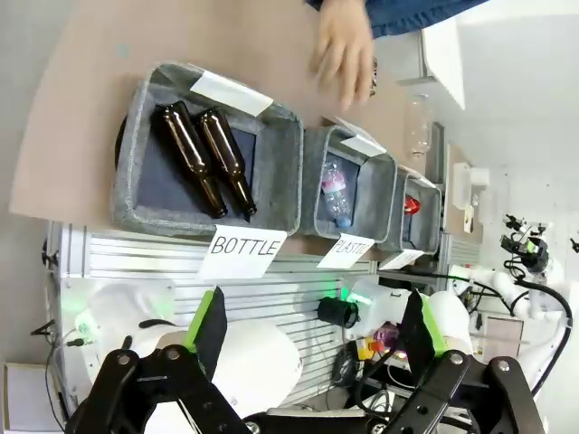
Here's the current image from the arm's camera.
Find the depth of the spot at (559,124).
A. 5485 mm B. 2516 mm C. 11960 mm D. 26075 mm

B

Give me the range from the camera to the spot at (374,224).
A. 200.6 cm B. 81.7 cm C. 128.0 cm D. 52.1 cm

B

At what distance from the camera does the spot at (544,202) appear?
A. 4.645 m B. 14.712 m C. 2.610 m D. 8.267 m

C

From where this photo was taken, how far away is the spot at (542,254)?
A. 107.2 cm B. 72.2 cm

B

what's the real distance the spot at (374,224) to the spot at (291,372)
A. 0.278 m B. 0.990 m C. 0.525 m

C

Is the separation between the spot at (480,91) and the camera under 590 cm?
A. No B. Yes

B

